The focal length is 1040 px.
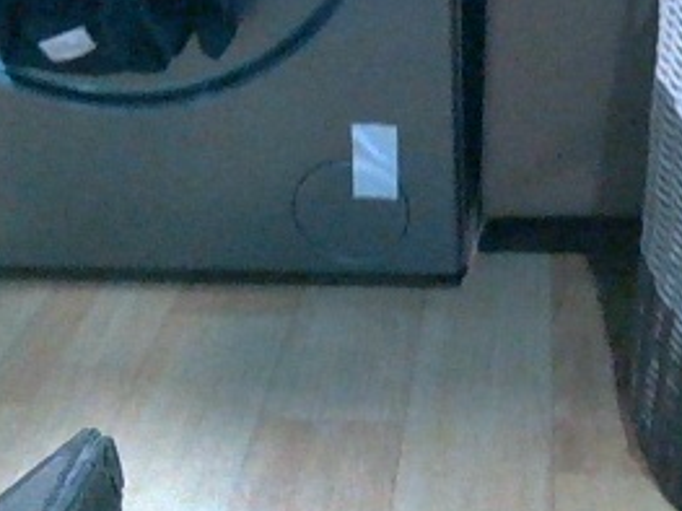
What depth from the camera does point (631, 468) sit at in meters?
0.845

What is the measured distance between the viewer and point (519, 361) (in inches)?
37.87

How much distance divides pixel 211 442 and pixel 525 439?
0.882ft

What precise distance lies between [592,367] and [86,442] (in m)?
0.890

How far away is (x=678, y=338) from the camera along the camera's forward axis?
2.385ft

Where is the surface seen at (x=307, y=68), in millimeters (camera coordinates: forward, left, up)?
(907, 28, 164)

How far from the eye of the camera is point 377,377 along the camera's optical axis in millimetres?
958

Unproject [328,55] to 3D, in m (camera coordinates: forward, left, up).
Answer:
(0.889, 0.010, 0.173)

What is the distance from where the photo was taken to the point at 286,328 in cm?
102.9

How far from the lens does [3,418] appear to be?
3.139 ft

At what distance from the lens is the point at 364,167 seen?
0.964 m

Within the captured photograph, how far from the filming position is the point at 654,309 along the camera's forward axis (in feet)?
2.473

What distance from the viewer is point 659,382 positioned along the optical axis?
0.767 meters

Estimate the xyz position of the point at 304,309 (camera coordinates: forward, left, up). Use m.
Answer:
(1.042, 0.034, -0.054)

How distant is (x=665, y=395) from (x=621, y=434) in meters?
0.123

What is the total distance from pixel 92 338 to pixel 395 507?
375 mm
